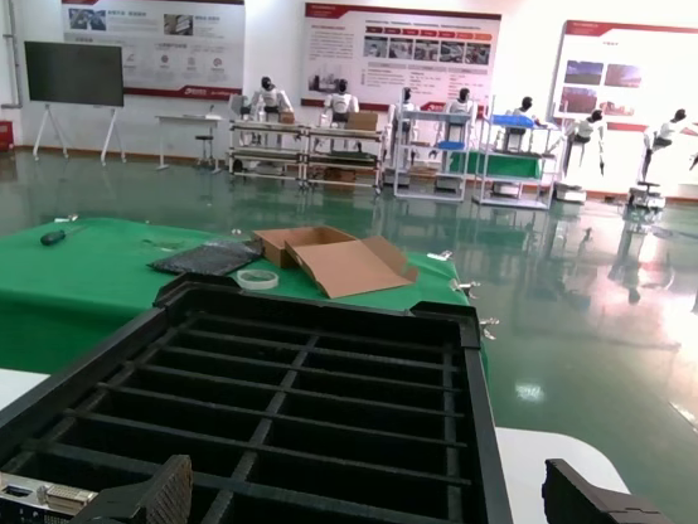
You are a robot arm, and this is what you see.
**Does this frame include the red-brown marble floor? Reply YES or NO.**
NO

